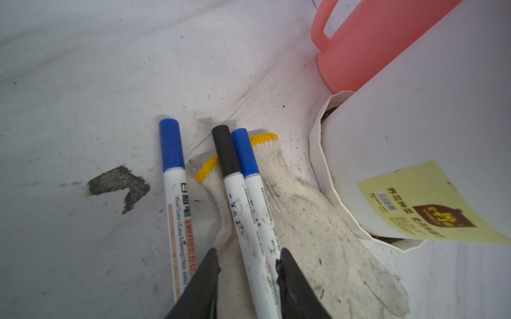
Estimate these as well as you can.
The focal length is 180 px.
Which piece, left or right, would the blue pen cap at pixel (170, 145) land in if the picture were sliced top to bottom at a point between the blue pen cap at pixel (170, 145) and the white knitted glove?
(A) right
(B) left
Answer: (B)
After a horizontal flip of this photo, the white knitted glove would be on which side of the gripper: right or left?
(A) left
(B) right
Answer: (A)
Measuring horizontal pixel position from the image's left edge, is the blue-capped pen at pixel (264, 217) farther from that edge than the blue pen cap at pixel (170, 145)?
(A) yes
(B) no
Answer: (A)
When a scanner sweeps this picture from top to bottom, does it reach the blue pen cap at pixel (170, 145) earlier than the white knitted glove?
(A) yes
(B) no
Answer: (A)
Starting a slow downward pan at the top of the picture, which would a viewer see before the other: the blue pen cap at pixel (170, 145) or the blue-capped pen at pixel (264, 217)?
(A) the blue pen cap
(B) the blue-capped pen
Answer: (A)
